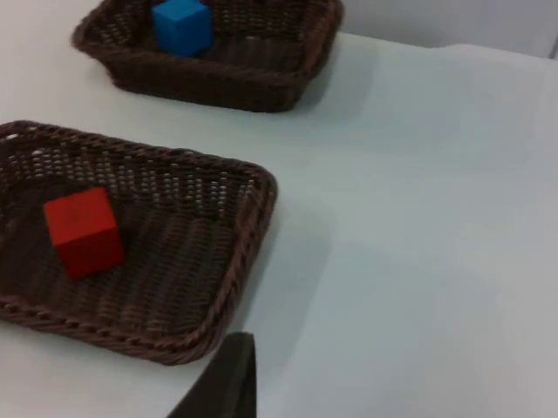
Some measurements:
Q1. is there a red cube here
(Y/N)
A1. Y

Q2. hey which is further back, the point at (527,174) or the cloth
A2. not in this picture

Q3. camera to the point at (239,239) distance pls
A3. approximately 0.479 metres

Q4. Tell me how far into the scene the point at (51,60) sits, measured from the camera.
A4. approximately 0.703 metres

